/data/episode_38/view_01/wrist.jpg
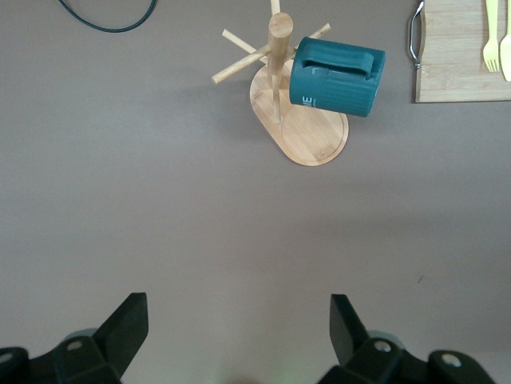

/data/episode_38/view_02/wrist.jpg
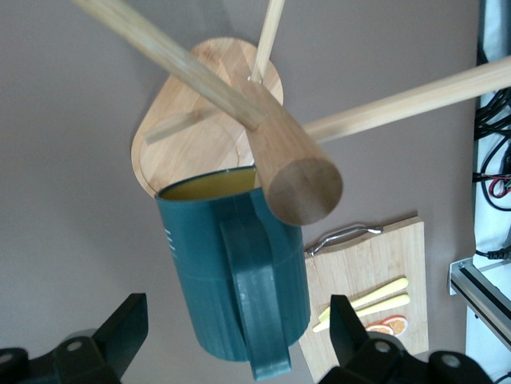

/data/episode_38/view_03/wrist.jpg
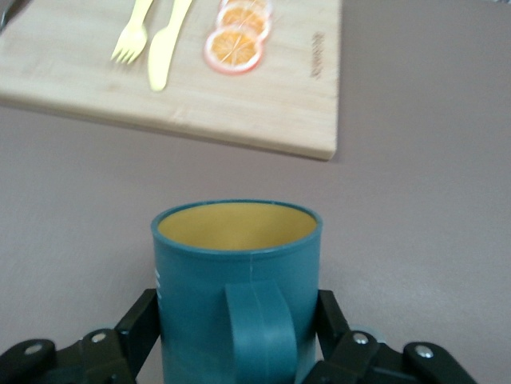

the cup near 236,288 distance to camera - 4 inches
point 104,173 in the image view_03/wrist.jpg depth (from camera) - 10 inches
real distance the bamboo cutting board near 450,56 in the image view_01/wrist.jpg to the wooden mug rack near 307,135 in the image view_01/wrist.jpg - 12 inches
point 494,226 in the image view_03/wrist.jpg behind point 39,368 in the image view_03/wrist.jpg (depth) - 7 inches
